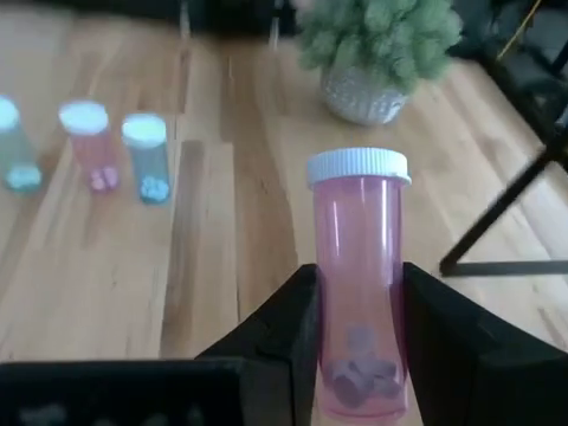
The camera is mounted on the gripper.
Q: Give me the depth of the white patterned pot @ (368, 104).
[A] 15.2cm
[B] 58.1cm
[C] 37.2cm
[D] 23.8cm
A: [C] 37.2cm
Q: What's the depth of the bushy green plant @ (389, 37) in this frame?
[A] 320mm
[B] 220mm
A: [A] 320mm
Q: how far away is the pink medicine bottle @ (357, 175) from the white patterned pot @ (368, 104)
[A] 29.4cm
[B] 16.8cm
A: [A] 29.4cm
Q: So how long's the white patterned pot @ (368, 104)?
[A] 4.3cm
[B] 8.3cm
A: [B] 8.3cm
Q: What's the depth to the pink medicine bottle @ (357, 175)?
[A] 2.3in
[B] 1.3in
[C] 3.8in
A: [C] 3.8in
